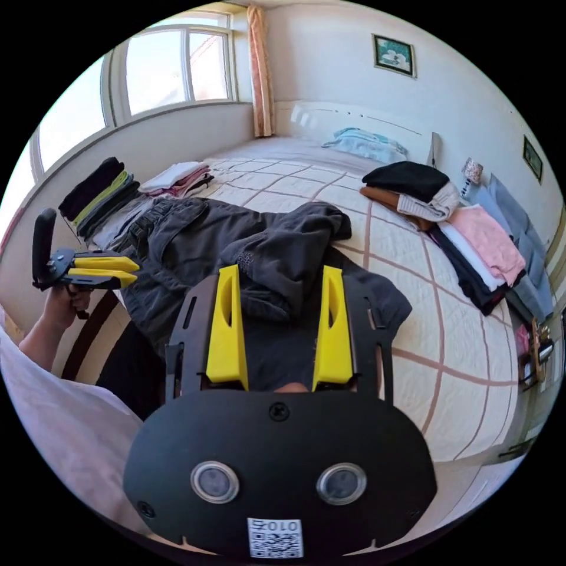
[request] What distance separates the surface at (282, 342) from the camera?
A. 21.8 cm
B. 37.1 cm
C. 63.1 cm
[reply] A
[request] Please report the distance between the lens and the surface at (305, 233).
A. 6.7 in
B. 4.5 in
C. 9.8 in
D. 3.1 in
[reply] C
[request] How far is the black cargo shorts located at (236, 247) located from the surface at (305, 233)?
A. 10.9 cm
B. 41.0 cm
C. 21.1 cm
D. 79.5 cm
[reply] A
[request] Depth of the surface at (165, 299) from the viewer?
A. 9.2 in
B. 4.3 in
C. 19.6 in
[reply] A
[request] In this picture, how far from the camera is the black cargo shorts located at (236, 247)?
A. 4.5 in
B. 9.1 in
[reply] B
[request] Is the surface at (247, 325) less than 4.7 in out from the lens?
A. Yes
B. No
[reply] B
